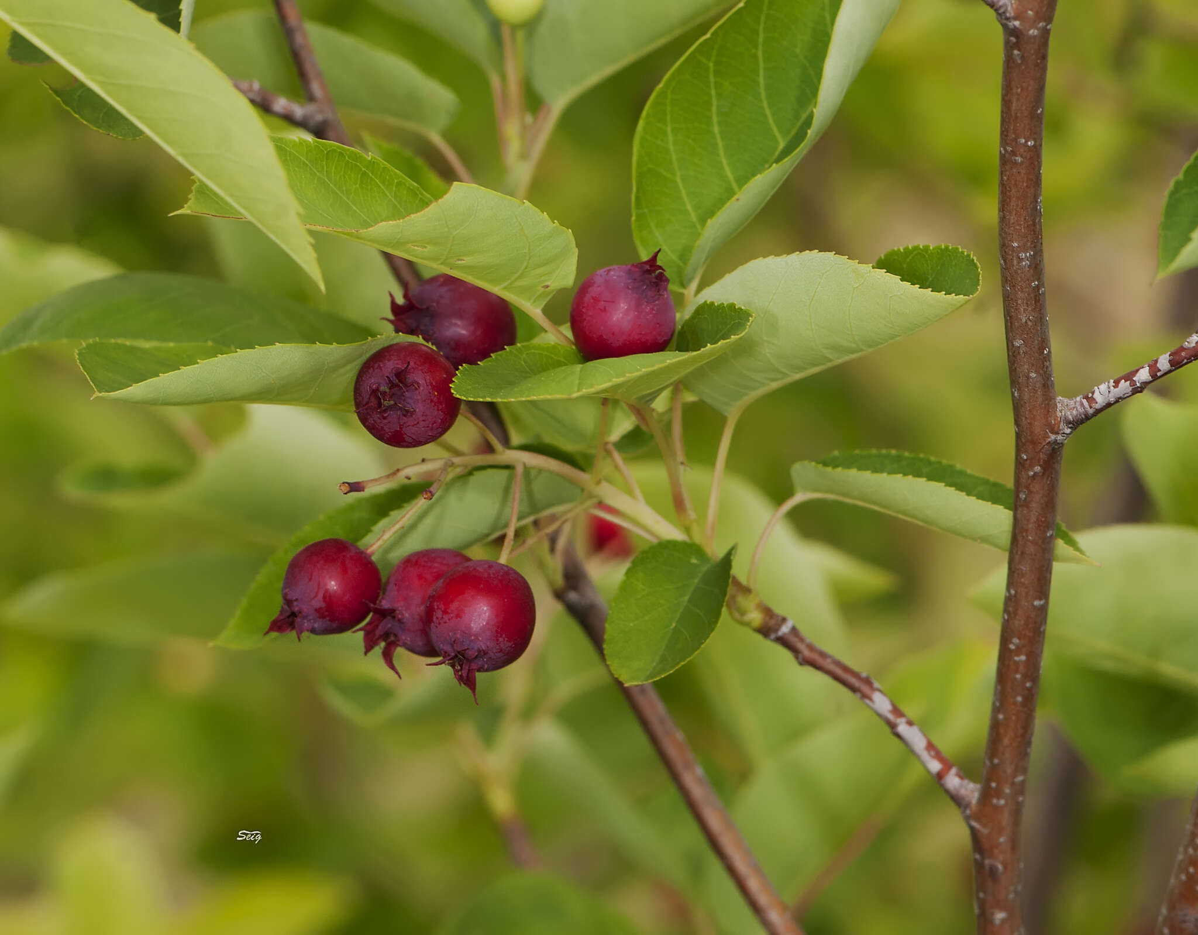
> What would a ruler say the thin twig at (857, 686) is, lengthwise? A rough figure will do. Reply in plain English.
Based on the photo, the length of the thin twig at (857, 686) is estimated at 30 millimeters.
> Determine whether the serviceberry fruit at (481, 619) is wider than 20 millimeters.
no
